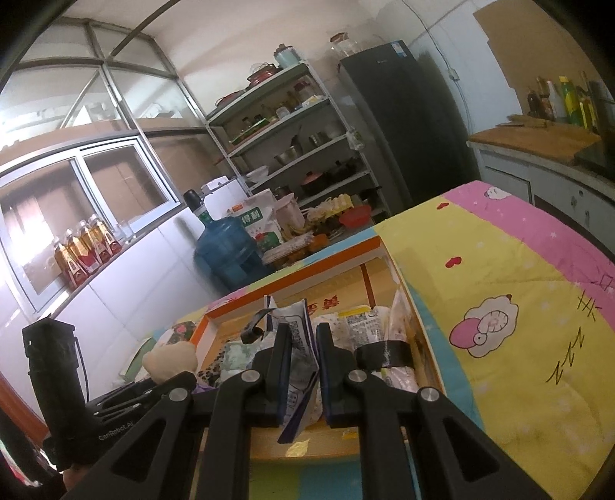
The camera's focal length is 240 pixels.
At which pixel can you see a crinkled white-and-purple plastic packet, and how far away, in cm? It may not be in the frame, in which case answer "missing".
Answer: (298, 369), 11 cm
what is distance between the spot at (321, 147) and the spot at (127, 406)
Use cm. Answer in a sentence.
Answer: The actual distance between the spot at (321, 147) and the spot at (127, 406) is close to 196 cm.
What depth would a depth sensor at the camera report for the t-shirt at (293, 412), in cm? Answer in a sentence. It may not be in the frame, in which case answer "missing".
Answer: missing
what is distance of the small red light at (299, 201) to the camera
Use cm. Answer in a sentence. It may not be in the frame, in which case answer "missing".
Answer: missing
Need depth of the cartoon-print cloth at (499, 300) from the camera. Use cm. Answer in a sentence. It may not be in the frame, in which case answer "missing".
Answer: The distance between the lens and the cartoon-print cloth at (499, 300) is 14 cm.
